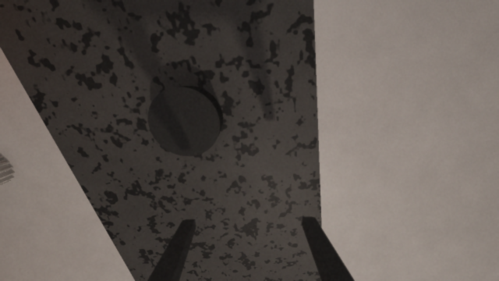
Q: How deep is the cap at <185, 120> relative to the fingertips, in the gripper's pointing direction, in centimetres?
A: 4.1 cm.
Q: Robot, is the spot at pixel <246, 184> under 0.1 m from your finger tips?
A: Yes.
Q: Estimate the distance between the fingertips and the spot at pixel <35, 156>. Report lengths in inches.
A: 7.6 in.
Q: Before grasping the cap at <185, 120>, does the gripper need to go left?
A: Yes.
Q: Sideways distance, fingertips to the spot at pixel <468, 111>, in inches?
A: Right: 7.3 in.
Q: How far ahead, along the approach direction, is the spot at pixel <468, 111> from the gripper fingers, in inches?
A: 2.5 in.
